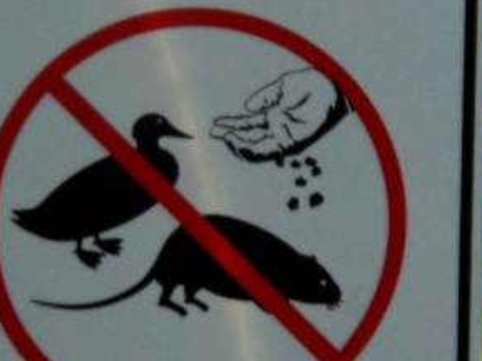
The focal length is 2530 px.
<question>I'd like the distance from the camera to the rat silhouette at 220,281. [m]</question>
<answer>1.26</answer>
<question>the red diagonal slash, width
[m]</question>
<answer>0.01</answer>
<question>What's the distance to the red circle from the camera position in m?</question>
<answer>1.26</answer>
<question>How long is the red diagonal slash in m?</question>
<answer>0.20</answer>
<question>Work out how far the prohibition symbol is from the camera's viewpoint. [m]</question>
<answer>1.26</answer>
